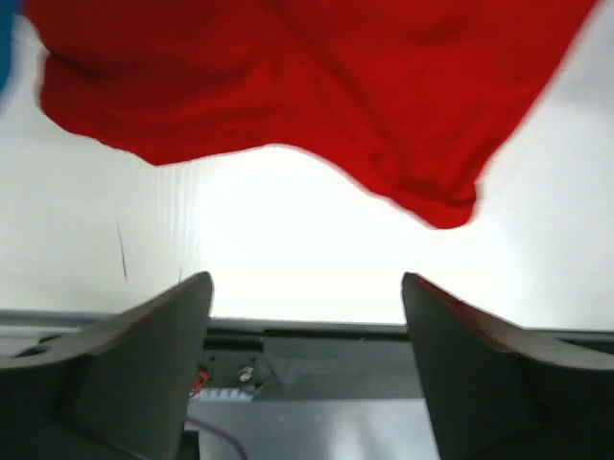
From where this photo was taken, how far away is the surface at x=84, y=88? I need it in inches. 6.9 in
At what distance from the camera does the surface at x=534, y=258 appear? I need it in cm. 34.2 cm
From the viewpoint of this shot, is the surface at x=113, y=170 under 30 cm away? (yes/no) Yes
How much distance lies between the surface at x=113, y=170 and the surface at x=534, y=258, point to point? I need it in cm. 35.4 cm
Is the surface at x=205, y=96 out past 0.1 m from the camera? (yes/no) Yes
